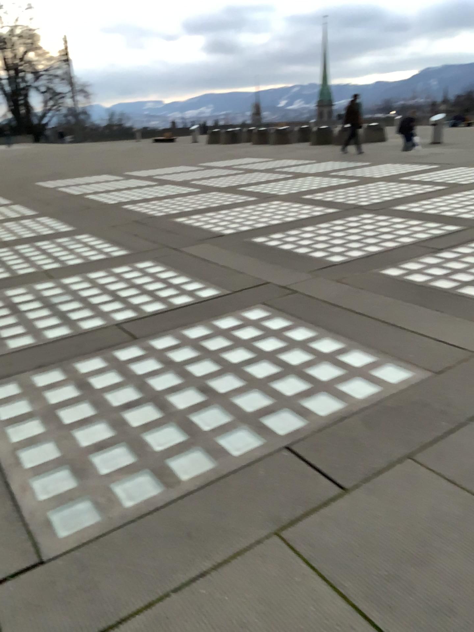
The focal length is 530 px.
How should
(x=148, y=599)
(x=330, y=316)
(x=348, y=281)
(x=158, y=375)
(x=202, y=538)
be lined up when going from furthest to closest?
(x=348, y=281) > (x=330, y=316) > (x=158, y=375) > (x=202, y=538) > (x=148, y=599)

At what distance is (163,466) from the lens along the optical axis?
236cm

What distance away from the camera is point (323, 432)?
256 centimetres

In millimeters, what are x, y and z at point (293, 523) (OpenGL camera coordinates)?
(218, -807, -1984)

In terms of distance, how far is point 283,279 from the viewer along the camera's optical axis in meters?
4.98

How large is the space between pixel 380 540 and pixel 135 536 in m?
0.89

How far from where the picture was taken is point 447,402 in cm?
271

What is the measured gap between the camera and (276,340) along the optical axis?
11.9ft

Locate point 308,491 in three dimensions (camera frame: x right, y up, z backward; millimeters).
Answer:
(296, -743, -2148)

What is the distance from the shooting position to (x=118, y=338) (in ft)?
12.6

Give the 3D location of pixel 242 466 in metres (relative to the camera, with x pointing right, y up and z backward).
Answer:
(0.03, -0.70, -2.33)

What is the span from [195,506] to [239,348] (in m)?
1.54

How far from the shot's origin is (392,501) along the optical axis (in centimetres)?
206

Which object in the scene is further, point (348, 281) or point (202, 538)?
point (348, 281)

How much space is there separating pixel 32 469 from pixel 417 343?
241cm

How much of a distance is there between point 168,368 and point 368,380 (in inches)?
48.0

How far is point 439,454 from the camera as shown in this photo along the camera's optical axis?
7.60 feet

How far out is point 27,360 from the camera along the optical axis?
11.7 ft

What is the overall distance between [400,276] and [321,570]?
354 cm

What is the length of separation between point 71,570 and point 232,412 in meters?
1.15

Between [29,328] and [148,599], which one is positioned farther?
[29,328]

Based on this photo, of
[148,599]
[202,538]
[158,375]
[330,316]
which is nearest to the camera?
[148,599]

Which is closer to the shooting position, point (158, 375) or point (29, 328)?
point (158, 375)
